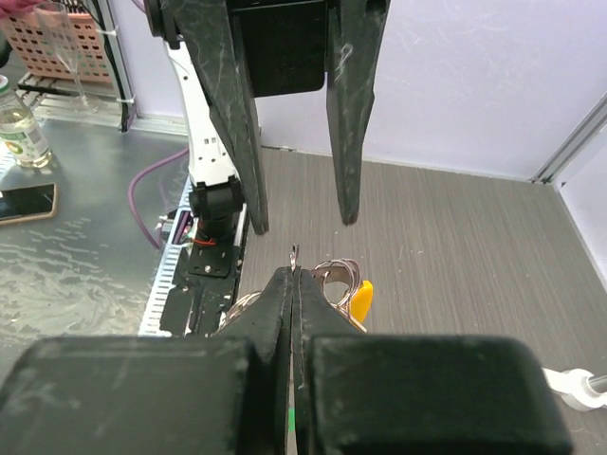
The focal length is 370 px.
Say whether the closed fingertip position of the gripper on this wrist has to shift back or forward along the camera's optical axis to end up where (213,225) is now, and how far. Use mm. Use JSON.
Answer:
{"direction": "forward", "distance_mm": 486}

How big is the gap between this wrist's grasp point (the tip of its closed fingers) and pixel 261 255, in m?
0.526

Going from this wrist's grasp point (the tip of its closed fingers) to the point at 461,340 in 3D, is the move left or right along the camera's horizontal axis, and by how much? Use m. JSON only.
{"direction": "right", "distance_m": 0.017}

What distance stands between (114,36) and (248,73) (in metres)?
0.702

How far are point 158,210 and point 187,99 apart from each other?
28.2 centimetres

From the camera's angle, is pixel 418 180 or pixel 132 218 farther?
pixel 418 180

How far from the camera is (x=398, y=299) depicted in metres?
0.650

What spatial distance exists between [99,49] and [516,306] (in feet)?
3.246

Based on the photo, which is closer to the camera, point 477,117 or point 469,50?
point 469,50

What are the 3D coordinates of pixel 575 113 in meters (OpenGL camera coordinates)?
(0.603, 0.258, -0.803)

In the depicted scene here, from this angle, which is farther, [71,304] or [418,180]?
[418,180]

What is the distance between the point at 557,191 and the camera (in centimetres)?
88.0

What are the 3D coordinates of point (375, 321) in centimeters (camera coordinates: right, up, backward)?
(12.7, -15.0, -61.9)

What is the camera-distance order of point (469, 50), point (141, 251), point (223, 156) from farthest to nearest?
point (469, 50) > point (141, 251) > point (223, 156)

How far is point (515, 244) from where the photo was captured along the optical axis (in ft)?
2.497

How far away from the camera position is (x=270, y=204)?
0.746m

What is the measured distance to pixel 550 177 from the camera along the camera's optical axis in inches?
36.13

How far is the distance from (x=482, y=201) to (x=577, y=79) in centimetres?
29.6

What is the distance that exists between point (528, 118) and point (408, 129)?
0.261 m

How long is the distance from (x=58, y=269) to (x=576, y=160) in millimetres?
1091

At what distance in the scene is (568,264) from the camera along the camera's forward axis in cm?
74.4

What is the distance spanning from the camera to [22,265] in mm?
597

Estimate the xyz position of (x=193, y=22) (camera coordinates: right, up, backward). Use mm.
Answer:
(-36, 73, -128)

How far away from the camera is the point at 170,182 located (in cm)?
74.6

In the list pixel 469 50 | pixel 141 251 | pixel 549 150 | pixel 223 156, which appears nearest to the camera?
pixel 223 156

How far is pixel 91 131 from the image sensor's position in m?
0.809

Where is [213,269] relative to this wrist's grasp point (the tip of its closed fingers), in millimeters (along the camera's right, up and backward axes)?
(-141, -46, -482)
